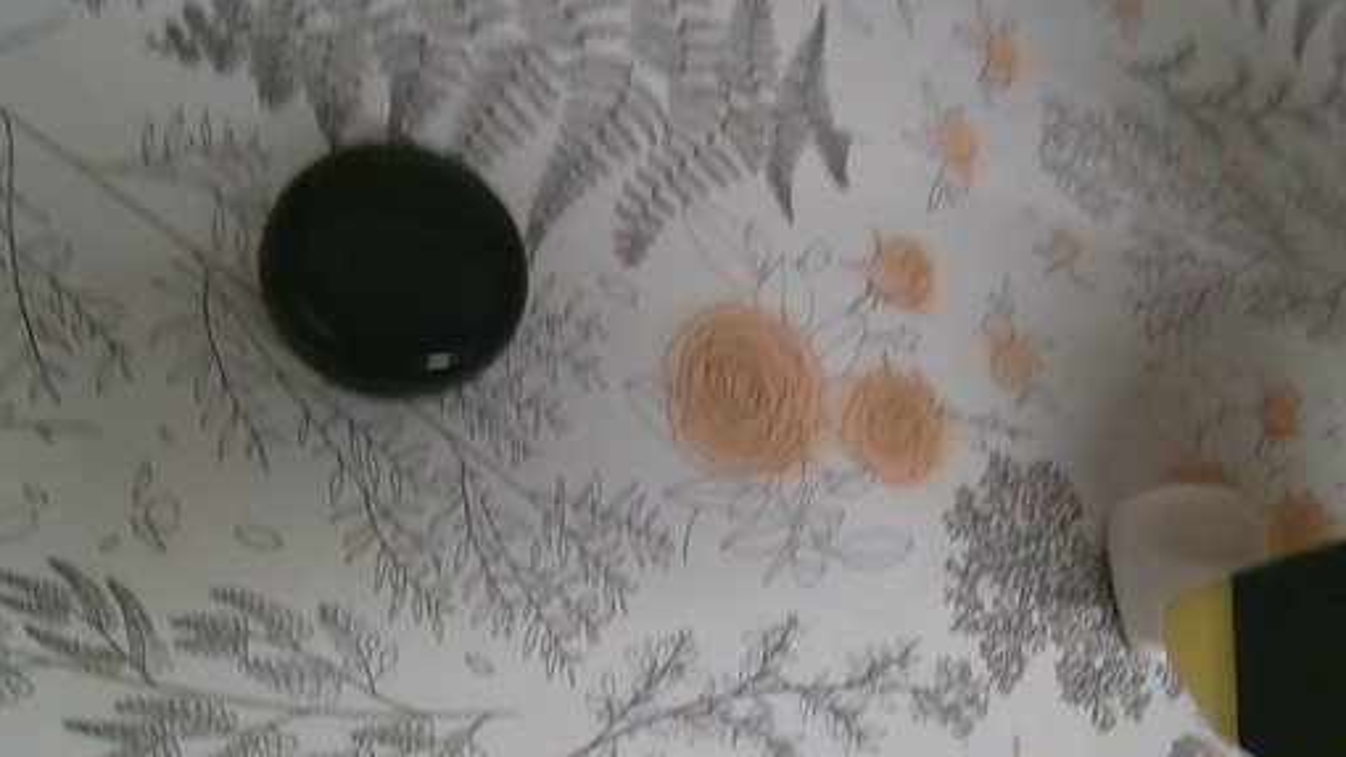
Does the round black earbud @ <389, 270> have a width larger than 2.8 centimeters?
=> yes
